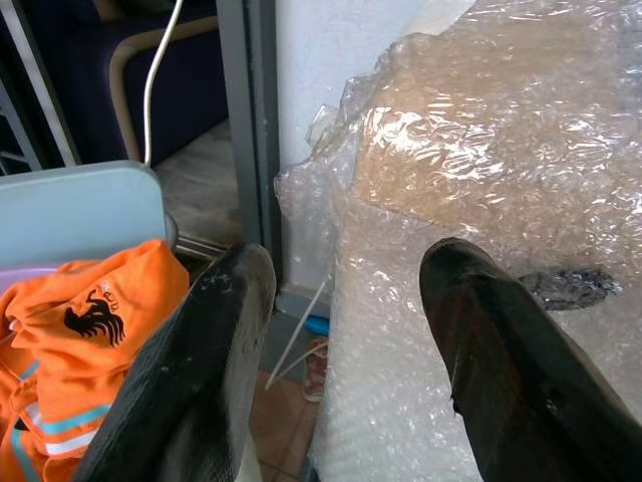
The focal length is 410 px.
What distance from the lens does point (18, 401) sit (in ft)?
1.036

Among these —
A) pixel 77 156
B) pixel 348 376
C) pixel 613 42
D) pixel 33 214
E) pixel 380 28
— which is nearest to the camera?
pixel 613 42

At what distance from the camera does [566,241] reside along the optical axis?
153 millimetres

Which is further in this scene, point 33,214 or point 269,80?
point 269,80

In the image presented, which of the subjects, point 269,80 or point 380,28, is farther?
point 269,80

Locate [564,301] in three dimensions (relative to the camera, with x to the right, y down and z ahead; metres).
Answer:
(0.094, 0.024, 0.159)

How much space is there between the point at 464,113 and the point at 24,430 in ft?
1.250

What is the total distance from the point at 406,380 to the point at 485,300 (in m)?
0.155

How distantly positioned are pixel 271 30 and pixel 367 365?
2.125ft

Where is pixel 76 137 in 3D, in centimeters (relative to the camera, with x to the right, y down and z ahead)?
(-72.5, -30.1, 115.4)

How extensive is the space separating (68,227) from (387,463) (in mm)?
398

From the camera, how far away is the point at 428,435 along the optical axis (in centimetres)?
22.2

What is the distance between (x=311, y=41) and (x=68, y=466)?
2.212ft

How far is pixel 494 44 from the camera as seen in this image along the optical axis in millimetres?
160

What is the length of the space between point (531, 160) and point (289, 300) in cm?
87.2

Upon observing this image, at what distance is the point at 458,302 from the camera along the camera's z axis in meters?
0.082

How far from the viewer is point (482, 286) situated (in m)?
0.077

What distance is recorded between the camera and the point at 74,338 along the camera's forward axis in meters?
0.291

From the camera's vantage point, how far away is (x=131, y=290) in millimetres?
321

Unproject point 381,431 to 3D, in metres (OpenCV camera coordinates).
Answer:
(0.033, 0.115, 0.245)

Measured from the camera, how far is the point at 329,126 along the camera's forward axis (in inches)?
8.12

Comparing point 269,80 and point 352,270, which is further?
point 269,80

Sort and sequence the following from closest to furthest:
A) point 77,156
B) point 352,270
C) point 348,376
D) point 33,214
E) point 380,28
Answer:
point 352,270, point 348,376, point 33,214, point 380,28, point 77,156
